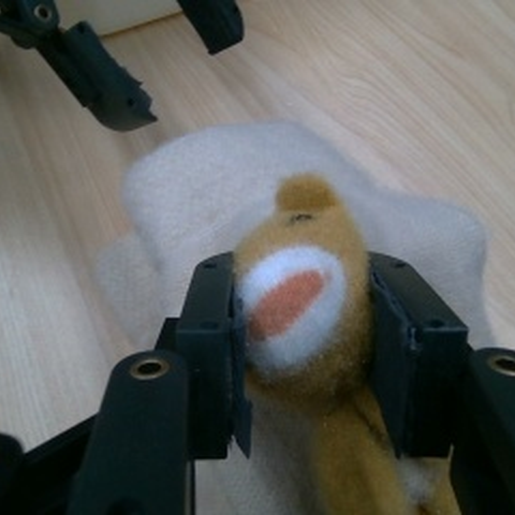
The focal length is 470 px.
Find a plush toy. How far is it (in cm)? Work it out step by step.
Location: (301, 275)
Opposite edges: (252, 388), (371, 345)
Span in pixels = √((371 − 252)² + (388 − 345)²) = 127 px
Real span ≈ 2.2 cm
Distance from the camera = focal length × real span / span in pixels = 470 × 2.2 / 127 = 8.1 cm
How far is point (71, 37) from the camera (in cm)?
15.6
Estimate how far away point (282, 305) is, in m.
0.077
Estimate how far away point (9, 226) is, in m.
0.241
